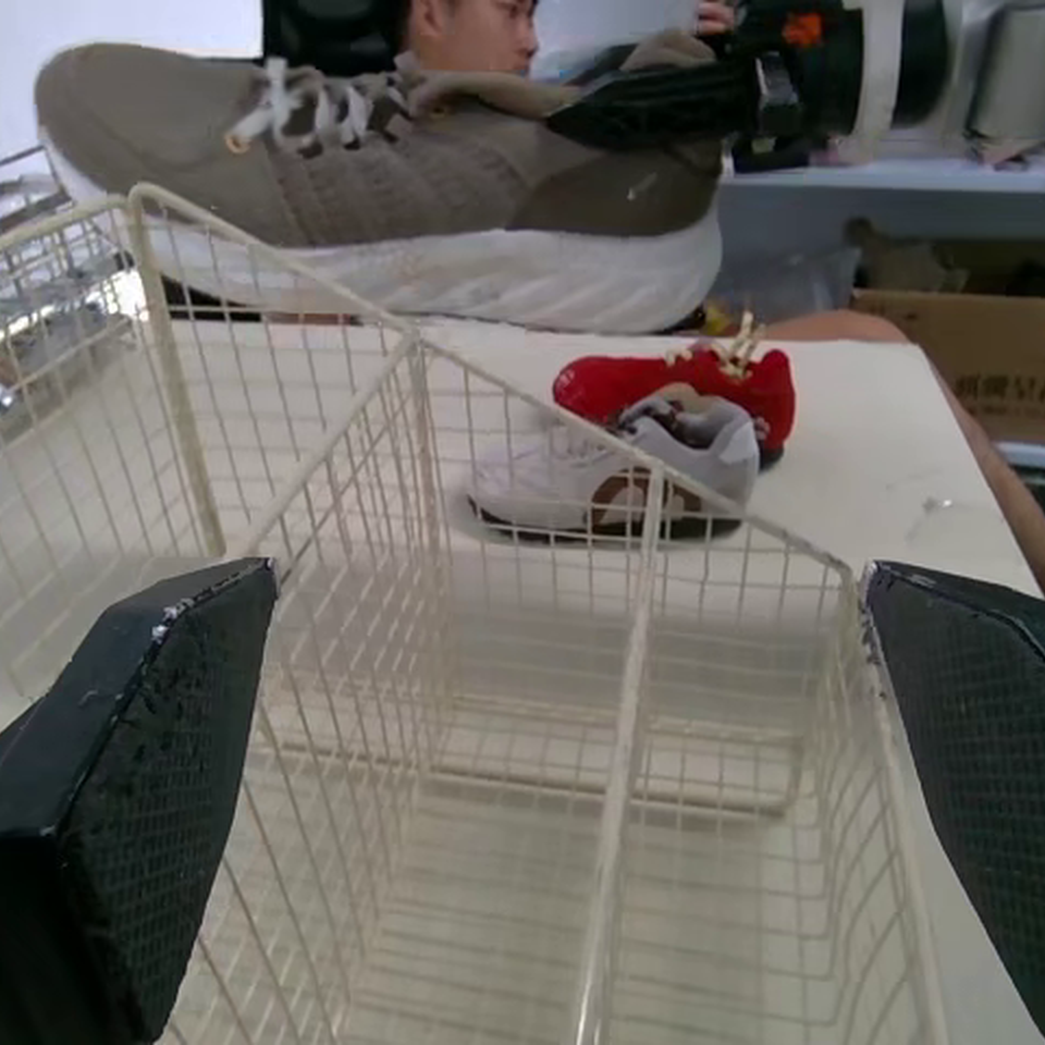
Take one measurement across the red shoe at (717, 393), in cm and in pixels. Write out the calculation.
True size ≈ 14.6 cm
Edges: (578, 359), (793, 413)
Size in pixels = √((793 − 578)² + (413 − 359)²) = 222 px
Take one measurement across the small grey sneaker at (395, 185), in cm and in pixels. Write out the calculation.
True size ≈ 27.2 cm
Edges: (49, 149), (718, 220)
Size in pixels = √((718 − 49)² + (220 − 149)²) = 673 px
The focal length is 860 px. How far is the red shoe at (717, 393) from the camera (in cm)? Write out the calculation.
Depth = focal length × true size / size in pixels = 860 × 14.6 / 222 = 56.6 cm
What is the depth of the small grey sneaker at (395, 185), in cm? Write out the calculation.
Depth = focal length × true size / size in pixels = 860 × 27.2 / 673 = 34.8 cm
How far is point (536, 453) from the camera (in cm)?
48.4
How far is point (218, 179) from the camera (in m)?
0.330
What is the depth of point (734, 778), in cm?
34.2
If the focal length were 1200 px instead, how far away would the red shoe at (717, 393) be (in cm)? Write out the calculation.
Depth = focal length × true size / size in pixels = 1200 × 14.6 / 222 = 78.9 cm
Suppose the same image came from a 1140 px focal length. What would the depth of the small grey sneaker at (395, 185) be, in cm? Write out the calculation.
Depth = focal length × true size / size in pixels = 1140 × 27.2 / 673 = 46.1 cm
